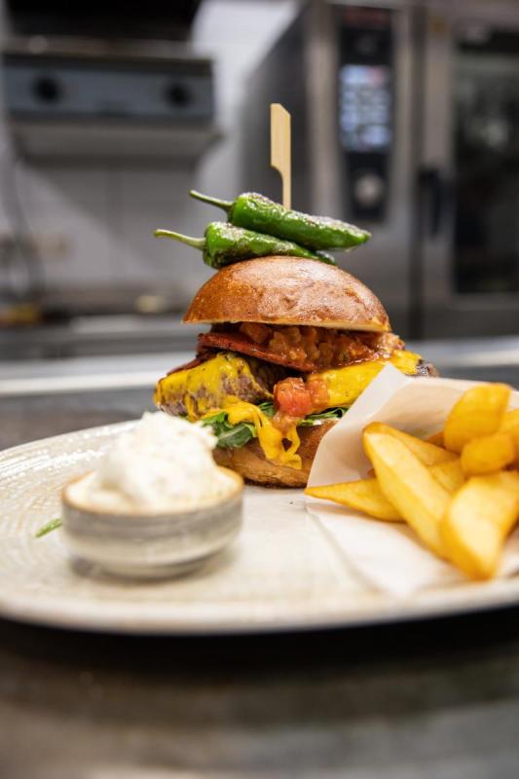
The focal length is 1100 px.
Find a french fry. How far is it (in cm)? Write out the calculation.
Position in the image: (408, 486)
Endpoints: (369, 426), (445, 555)
Size in pixels = √((445 - 369)² + (555 - 426)²) = 150 px
Real size ≈ 6.0 cm
Distance = focal length × real size / size in pixels = 1100 × 6.0 / 150 = 44.0 cm
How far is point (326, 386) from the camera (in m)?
0.553
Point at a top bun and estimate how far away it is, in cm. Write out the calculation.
Position in the image: (287, 295)
Endpoints: (198, 291), (381, 303)
Size in pixels = √((381 - 198)² + (303 - 291)²) = 183 px
Real size ≈ 9.3 cm
Distance = focal length × real size / size in pixels = 1100 × 9.3 / 183 = 55.9 cm
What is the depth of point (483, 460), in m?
0.431
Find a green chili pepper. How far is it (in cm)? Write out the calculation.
Position in the image: (288, 223)
Endpoints: (191, 196), (364, 242)
Size in pixels = √((364 - 191)² + (242 - 196)²) = 179 px
Real size ≈ 9.6 cm
Distance = focal length × real size / size in pixels = 1100 × 9.6 / 179 = 59.0 cm
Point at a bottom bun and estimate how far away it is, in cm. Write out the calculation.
Position in the image: (269, 469)
Endpoints: (219, 464), (316, 450)
Size in pixels = √((316 - 219)² + (464 - 450)²) = 98 px
Real size ≈ 4.9 cm
Distance = focal length × real size / size in pixels = 1100 × 4.9 / 98 = 55.0 cm
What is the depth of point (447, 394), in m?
0.493
